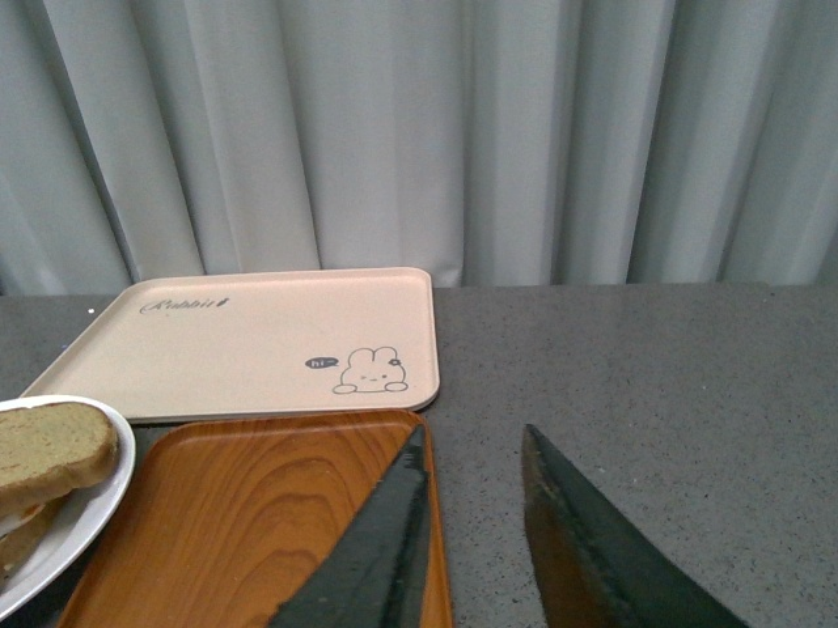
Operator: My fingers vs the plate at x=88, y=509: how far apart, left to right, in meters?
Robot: left by 0.232
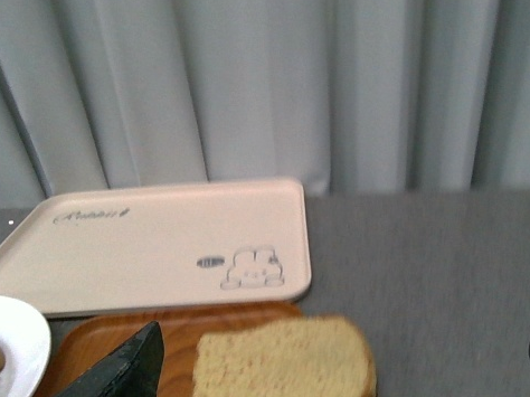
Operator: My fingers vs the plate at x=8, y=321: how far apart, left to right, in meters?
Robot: left by 0.276
